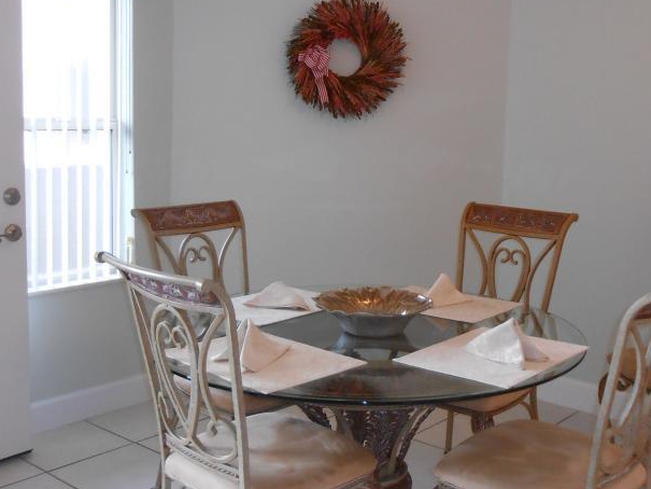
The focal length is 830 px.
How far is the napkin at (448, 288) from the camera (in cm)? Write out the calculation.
Opposite edges: (441, 273), (464, 301)
Physical size ≈ 13.0 cm
Size in pixels = √((464 − 441)² + (301 − 273)²) = 36 px
Distance from the camera = focal length × physical size ÷ size in pixels = 830 × 13.0 ÷ 36 = 299.7 cm
